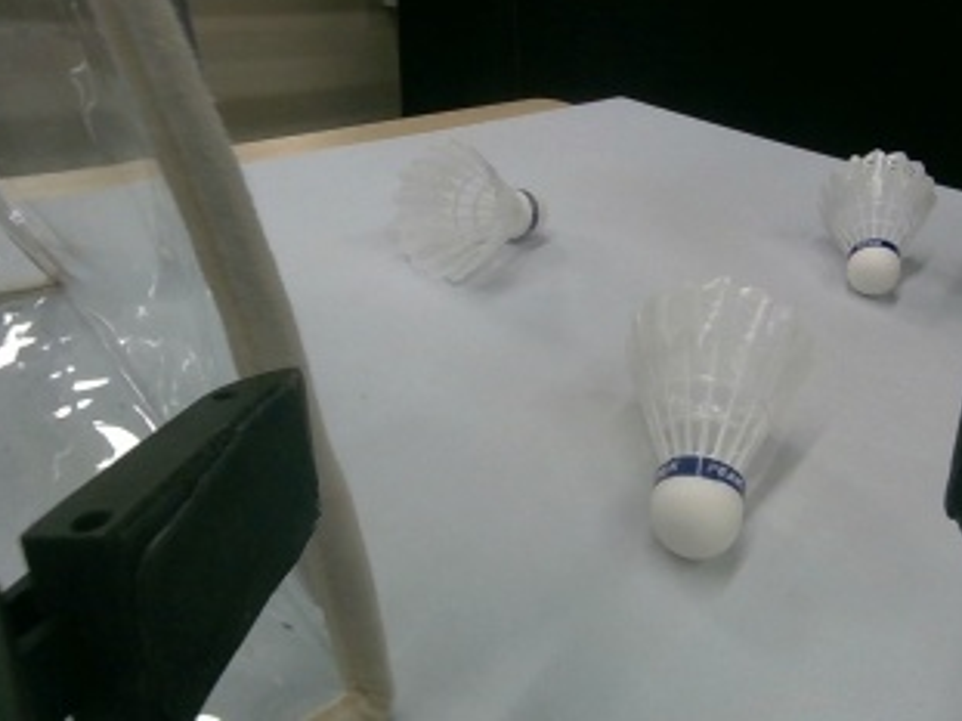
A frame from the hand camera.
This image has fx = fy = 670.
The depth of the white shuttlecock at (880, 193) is 36.4 centimetres.
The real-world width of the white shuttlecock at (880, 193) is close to 5.7 centimetres.
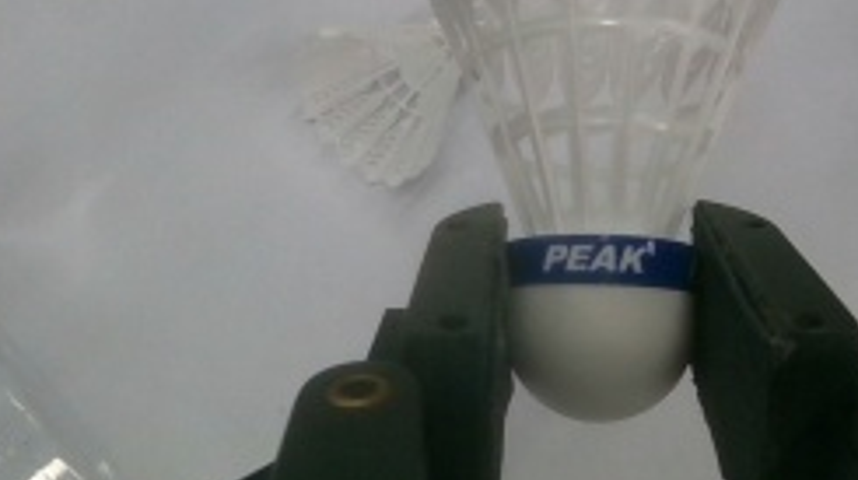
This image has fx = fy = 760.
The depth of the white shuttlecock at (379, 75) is 31.4 centimetres.
